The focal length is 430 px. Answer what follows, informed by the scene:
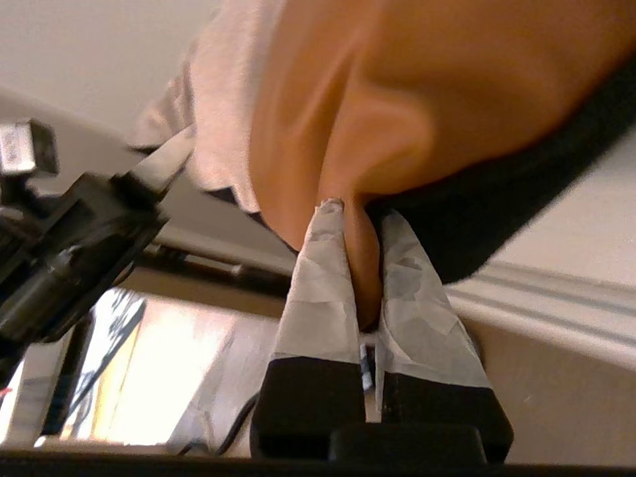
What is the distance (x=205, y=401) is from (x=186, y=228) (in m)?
1.253

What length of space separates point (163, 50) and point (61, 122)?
164 mm

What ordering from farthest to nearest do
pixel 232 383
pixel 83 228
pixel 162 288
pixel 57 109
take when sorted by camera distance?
pixel 232 383 → pixel 162 288 → pixel 57 109 → pixel 83 228

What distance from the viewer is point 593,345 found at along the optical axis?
0.623 meters

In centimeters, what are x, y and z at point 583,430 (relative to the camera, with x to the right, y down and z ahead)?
(41.6, 30.1, 66.1)

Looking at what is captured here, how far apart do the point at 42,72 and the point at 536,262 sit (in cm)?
77.0

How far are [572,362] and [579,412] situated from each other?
7.7 cm

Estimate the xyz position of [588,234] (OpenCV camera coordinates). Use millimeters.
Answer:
(421, -7, 662)

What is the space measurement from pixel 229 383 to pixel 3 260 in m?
1.400

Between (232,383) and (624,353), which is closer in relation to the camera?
(624,353)

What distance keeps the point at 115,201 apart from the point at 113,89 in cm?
33.4

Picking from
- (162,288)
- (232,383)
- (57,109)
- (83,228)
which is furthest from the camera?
(232,383)

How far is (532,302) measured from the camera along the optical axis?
2.324 feet

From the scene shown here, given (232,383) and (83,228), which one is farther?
(232,383)

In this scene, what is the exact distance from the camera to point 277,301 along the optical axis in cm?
90.3

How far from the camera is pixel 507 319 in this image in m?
0.732

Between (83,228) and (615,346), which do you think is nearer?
(83,228)

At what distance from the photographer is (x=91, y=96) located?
0.548 m

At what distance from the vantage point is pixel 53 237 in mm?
296

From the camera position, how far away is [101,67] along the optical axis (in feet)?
1.793

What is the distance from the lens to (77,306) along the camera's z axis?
30.9cm

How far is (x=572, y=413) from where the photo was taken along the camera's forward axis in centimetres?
67.9

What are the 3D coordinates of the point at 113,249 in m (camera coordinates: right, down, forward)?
(-0.145, 0.008, 0.302)
